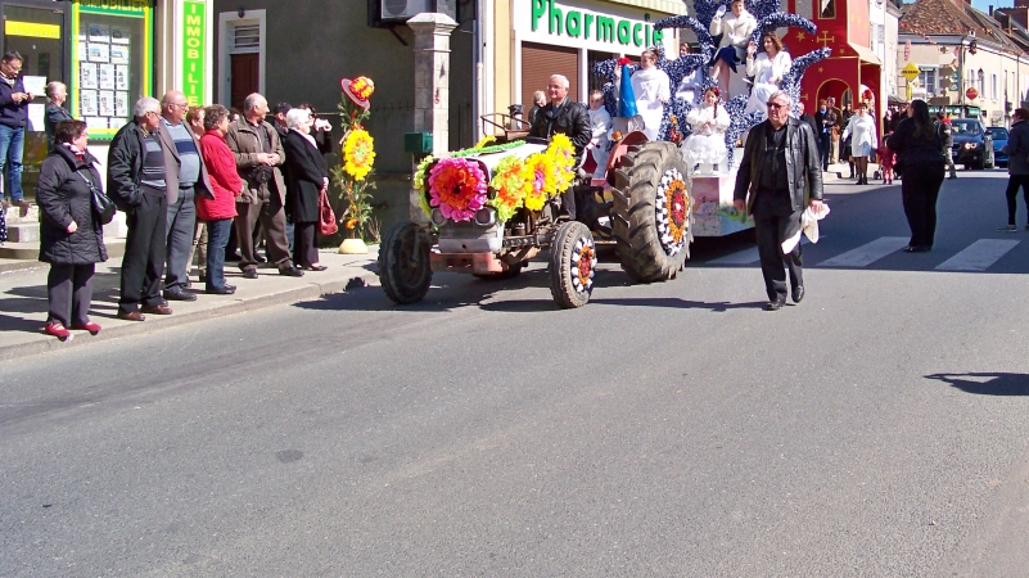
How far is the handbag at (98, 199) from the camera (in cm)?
912.0
